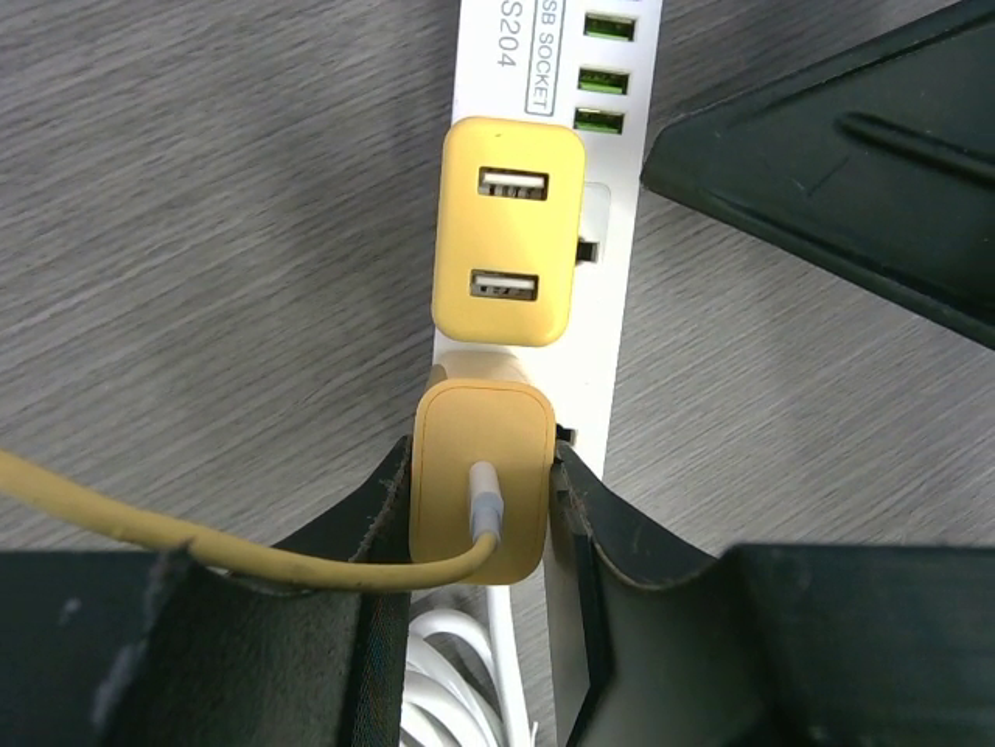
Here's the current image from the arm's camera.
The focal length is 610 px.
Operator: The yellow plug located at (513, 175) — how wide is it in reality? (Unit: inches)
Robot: 1.0 in.
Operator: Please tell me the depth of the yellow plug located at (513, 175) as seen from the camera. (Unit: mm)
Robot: 114 mm.
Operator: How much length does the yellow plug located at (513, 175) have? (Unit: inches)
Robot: 1.6 in.
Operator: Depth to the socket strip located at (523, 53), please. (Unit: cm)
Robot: 14.3 cm.
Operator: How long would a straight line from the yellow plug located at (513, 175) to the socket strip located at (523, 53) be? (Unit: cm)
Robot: 4.8 cm.
